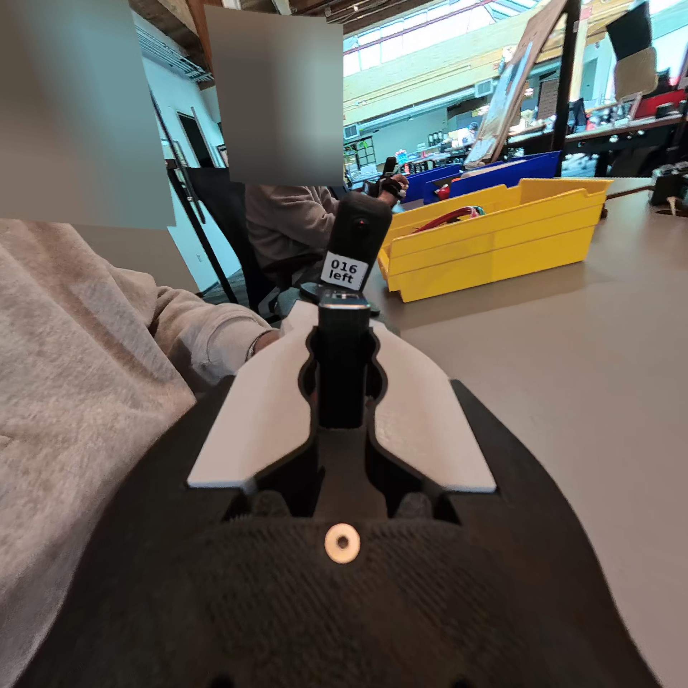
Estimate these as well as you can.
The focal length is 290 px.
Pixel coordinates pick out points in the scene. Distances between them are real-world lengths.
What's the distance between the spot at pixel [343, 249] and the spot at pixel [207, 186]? 111.5 centimetres
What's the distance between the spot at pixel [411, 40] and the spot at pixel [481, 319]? 704.7 centimetres
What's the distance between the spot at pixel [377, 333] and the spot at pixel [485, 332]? 26.0 centimetres
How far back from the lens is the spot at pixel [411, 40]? 499.1 centimetres
